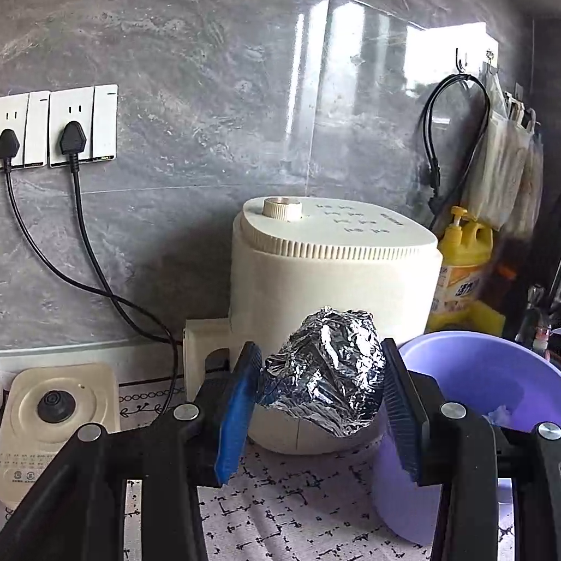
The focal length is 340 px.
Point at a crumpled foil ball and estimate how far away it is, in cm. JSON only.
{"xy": [326, 370], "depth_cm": 9.8}
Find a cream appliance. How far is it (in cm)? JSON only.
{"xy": [333, 270], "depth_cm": 25.4}
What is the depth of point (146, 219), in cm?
37.7
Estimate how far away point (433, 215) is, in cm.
61.0
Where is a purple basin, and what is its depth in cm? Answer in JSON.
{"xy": [497, 379], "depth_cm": 31.5}
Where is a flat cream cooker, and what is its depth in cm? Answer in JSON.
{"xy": [55, 416], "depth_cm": 27.7}
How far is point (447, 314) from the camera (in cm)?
62.6
